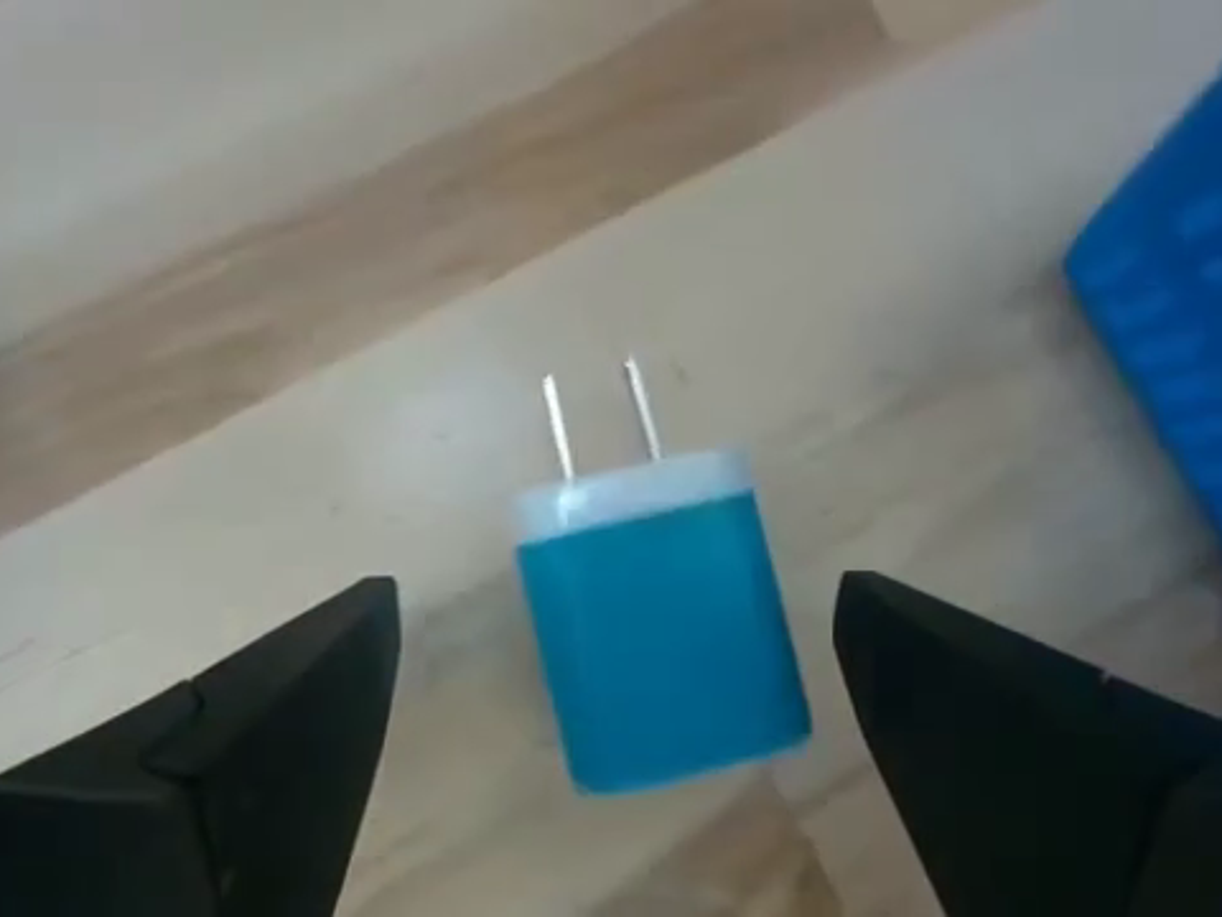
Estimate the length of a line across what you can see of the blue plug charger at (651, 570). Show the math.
Physical size ≈ 3.1 cm
Edges: (528, 601), (765, 542)
Size in the image = sqrt((765 - 528)^2 + (601 - 542)^2) = 244 px
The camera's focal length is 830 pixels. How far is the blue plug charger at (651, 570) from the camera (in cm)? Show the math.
Distance = focal length * physical size / size in the image = 830 * 3.1 / 244 = 10.5 cm
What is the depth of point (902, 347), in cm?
14.1
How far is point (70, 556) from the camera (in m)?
0.133
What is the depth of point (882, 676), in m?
0.094
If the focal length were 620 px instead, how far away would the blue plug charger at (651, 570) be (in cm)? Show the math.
Distance = focal length * physical size / size in the image = 620 * 3.1 / 244 = 7.9 cm
